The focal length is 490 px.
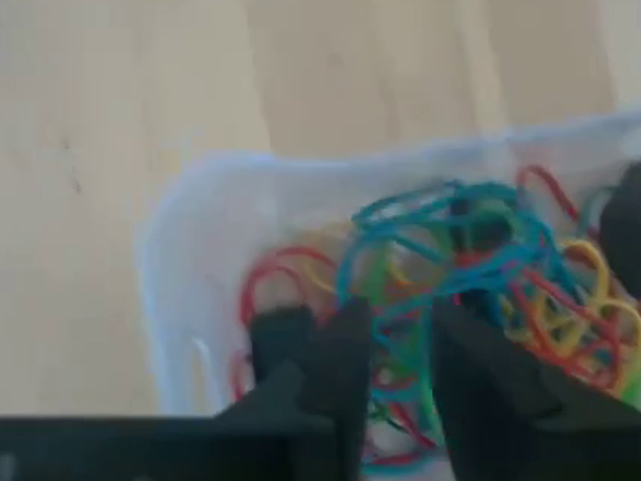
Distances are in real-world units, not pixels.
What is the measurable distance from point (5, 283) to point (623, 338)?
219 mm

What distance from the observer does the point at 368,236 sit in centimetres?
17.0

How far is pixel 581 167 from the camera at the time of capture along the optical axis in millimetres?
188

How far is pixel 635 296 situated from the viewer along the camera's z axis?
170mm

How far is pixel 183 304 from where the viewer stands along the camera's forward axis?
181 mm

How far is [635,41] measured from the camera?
7.66 inches

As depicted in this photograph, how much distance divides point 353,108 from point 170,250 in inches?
3.42

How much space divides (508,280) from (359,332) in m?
0.083

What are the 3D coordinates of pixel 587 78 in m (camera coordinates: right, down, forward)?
(0.109, -0.065, 0.193)

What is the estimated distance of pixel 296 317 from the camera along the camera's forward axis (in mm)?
151

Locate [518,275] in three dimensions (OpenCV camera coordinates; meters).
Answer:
(0.063, 0.011, 0.152)

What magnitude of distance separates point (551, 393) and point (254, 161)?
143 millimetres

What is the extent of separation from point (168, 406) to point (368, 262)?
0.090m

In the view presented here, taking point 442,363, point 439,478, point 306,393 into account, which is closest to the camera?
point 306,393

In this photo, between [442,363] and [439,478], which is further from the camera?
[439,478]

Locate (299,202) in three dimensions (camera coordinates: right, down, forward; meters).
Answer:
(-0.008, -0.014, 0.185)

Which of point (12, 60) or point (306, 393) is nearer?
point (306, 393)

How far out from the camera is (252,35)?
0.618ft

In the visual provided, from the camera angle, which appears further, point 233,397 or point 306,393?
point 233,397

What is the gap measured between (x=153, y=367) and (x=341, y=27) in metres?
0.146

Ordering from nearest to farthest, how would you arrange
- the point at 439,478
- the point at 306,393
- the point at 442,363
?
the point at 306,393 < the point at 442,363 < the point at 439,478

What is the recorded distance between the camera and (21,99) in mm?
183

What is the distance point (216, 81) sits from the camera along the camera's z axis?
18.7cm
